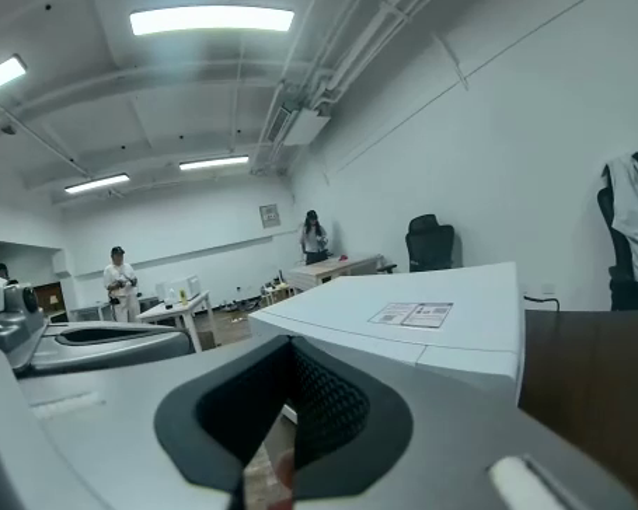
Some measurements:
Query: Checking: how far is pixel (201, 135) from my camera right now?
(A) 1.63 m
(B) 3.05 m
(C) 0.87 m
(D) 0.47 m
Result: B
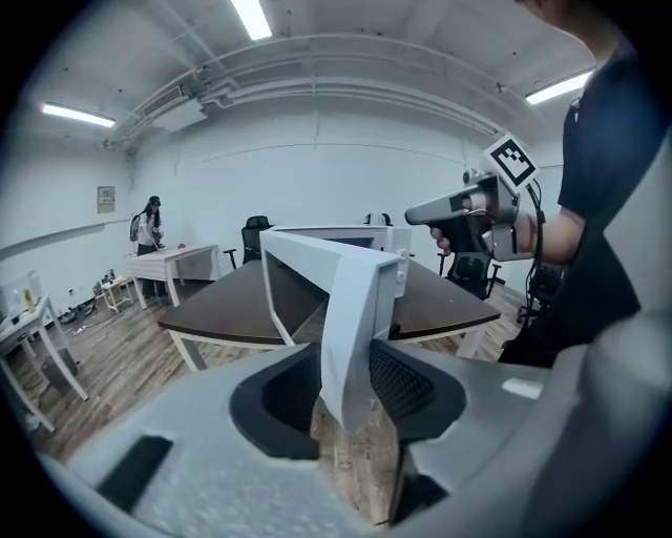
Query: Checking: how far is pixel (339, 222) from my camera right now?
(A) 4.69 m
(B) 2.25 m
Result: B
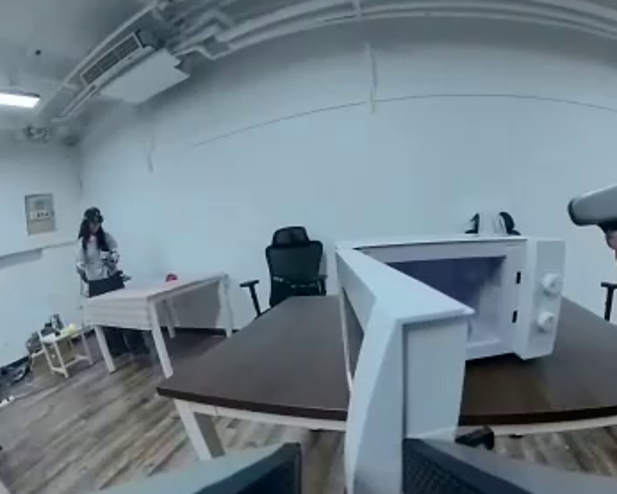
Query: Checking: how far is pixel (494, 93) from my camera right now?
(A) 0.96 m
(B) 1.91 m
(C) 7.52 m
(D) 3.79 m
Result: B
